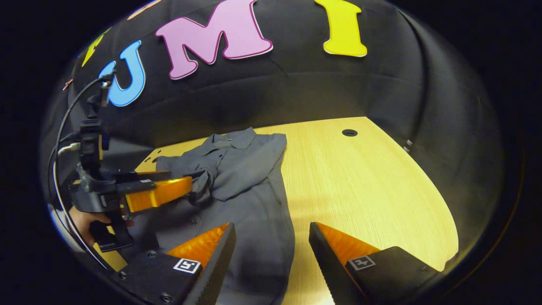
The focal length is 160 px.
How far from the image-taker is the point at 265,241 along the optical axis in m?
0.216

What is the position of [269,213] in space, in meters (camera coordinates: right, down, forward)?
(-0.002, 0.126, 0.265)

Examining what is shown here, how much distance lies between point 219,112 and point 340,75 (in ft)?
1.573

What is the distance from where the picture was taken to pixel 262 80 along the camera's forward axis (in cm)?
47.4

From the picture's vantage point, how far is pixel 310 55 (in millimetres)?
398

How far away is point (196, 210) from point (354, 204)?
1.092ft

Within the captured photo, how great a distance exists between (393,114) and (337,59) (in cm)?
38.0

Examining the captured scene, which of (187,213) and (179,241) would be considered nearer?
(179,241)

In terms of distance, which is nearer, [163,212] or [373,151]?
[163,212]

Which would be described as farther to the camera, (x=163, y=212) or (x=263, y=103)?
(x=263, y=103)

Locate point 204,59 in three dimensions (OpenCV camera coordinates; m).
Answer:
(-0.212, -0.348, 0.389)

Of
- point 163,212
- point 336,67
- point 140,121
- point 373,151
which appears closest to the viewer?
point 163,212

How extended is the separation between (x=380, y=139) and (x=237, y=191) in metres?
0.468

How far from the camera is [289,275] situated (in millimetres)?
157

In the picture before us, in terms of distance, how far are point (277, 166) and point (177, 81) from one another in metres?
0.488

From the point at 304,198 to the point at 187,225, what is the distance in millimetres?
255

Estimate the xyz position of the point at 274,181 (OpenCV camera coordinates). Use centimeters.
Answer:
(0.8, 7.0, 32.3)

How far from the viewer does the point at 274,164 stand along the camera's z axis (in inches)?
14.44

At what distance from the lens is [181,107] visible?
525 mm

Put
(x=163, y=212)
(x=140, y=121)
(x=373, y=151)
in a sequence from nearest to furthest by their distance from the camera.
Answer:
(x=163, y=212) → (x=373, y=151) → (x=140, y=121)

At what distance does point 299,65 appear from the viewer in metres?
0.431

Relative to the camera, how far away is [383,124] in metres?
0.562

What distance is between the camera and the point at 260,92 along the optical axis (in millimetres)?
514
